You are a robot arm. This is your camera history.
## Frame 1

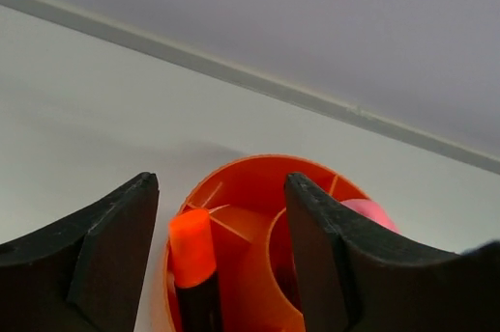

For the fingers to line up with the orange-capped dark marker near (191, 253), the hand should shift 15 mm to the left.
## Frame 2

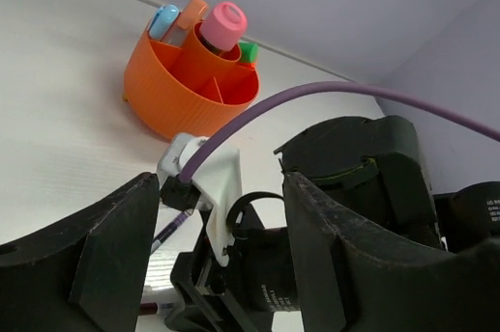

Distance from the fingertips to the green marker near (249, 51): 331 mm.
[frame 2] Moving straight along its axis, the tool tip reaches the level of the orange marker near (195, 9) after 300 mm.
